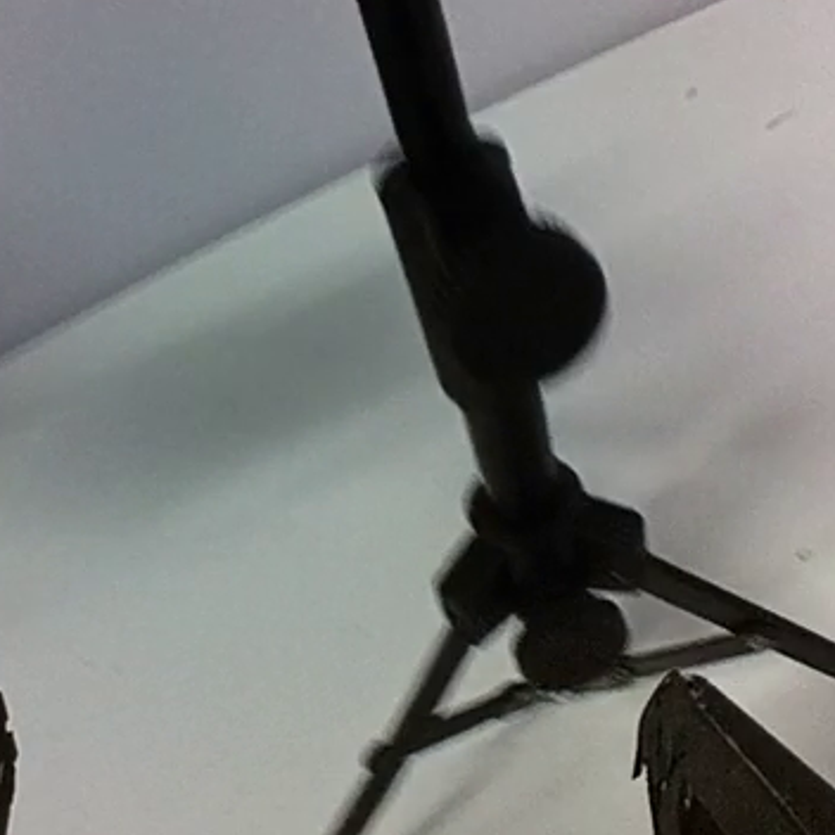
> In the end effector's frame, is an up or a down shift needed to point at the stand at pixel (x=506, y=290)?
Up.
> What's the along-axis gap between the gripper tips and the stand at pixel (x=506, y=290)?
4 centimeters.
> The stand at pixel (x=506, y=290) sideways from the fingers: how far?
3 centimeters right.
